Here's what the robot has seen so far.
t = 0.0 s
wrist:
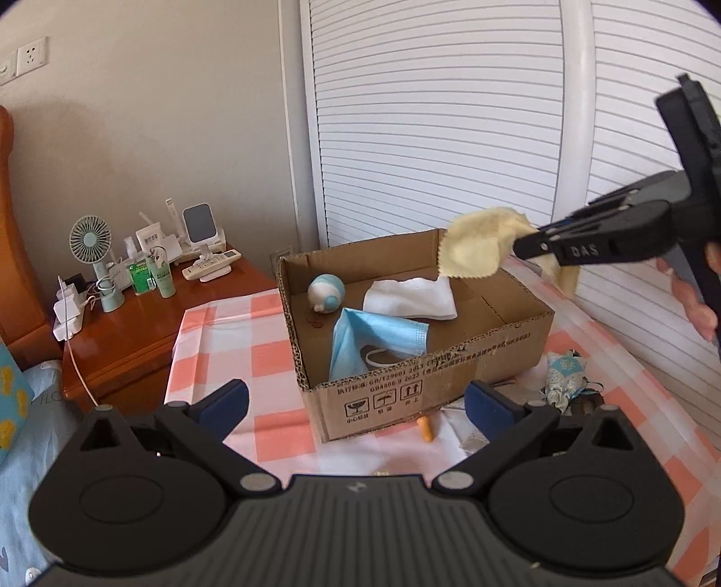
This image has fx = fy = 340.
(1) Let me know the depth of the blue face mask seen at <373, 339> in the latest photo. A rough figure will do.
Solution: It's 337 millimetres away.
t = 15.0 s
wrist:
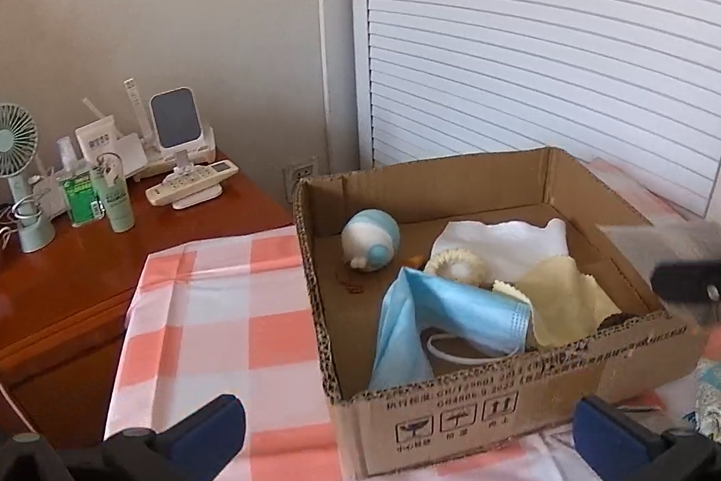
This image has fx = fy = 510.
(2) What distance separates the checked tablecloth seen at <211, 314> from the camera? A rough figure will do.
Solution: Roughly 386 millimetres.
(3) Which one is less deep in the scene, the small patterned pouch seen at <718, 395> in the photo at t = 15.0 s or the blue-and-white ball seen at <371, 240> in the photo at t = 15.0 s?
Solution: It's the small patterned pouch.
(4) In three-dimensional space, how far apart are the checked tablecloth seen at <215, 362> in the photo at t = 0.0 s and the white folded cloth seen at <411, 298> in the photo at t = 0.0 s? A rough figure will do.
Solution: That's roughly 248 millimetres.
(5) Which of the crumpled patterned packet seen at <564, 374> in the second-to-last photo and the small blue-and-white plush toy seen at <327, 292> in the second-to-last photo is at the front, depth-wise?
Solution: Closer: the crumpled patterned packet
